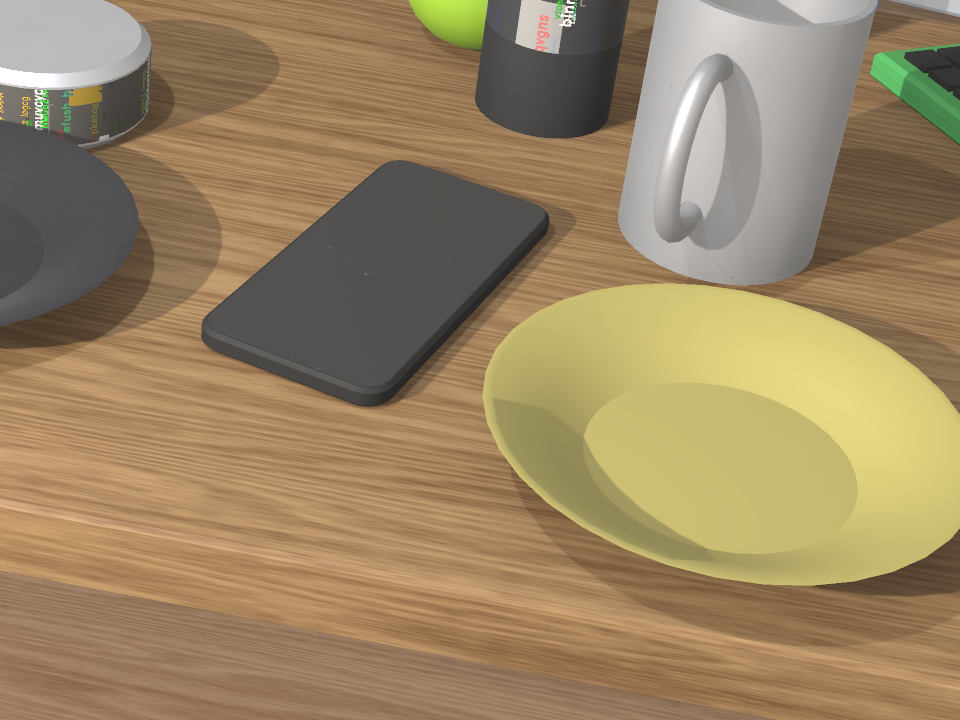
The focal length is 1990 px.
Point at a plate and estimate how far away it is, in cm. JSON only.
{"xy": [728, 433], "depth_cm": 68.7}
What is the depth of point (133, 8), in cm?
91.3
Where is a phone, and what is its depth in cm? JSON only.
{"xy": [376, 282], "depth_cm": 73.1}
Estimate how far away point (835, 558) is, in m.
0.626
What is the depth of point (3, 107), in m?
0.780
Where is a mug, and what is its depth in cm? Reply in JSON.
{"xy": [744, 133], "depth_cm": 73.9}
